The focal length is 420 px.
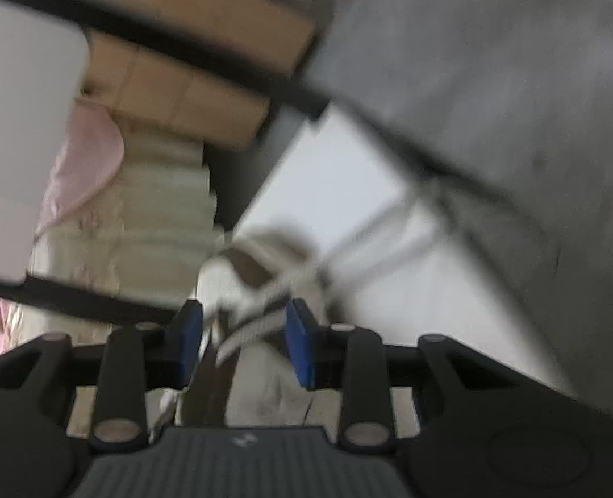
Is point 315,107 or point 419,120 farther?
point 419,120

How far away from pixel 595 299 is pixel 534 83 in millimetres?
348

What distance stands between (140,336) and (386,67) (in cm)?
88.7

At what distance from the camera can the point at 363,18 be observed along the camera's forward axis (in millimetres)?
914

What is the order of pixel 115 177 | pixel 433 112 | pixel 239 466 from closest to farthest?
pixel 239 466, pixel 433 112, pixel 115 177

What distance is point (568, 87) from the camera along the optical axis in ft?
1.76

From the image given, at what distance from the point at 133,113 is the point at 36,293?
0.67 metres

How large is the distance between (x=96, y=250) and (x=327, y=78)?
0.67 metres

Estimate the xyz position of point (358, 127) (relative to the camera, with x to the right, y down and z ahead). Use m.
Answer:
(0.040, -0.090, 0.306)

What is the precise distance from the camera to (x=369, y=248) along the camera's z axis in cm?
26.5

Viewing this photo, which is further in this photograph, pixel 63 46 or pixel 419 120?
pixel 419 120

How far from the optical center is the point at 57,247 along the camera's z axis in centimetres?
69.6

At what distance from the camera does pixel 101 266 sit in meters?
0.72

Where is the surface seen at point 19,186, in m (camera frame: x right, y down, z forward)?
(-0.249, -0.051, 0.306)

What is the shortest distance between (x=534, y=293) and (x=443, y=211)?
1.379 ft

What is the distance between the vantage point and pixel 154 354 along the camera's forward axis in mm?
82

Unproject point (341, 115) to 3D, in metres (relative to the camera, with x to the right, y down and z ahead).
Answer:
(0.029, -0.103, 0.320)

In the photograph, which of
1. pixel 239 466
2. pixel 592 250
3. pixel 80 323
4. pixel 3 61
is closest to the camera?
pixel 239 466

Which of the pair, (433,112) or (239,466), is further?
(433,112)

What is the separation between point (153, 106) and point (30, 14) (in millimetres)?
778

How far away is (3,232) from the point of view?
0.33 metres

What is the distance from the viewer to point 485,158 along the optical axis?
65.4 cm

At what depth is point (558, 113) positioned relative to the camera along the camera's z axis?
552 millimetres
